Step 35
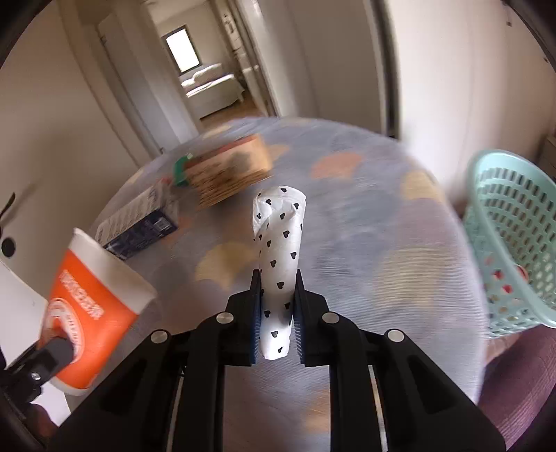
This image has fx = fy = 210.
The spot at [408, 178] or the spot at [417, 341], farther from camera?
It would be the spot at [408, 178].
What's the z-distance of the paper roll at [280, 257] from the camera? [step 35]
Estimated at 9.5 centimetres.
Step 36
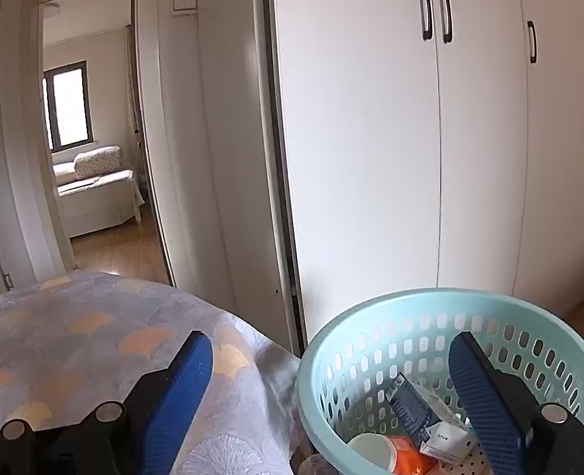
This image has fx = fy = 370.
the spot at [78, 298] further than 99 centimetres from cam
No
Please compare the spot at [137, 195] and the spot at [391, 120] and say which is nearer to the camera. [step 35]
It's the spot at [137, 195].
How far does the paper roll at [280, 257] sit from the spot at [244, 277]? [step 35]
Best guess: 7.2 centimetres.
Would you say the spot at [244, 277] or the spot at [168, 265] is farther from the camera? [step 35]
The spot at [168, 265] is farther.
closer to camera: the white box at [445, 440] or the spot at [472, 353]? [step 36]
The spot at [472, 353] is closer to the camera.
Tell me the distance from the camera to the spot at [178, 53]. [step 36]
Somewhere near 95.3 centimetres.
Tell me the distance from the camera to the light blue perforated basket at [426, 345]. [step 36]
Depth: 38.9 centimetres.
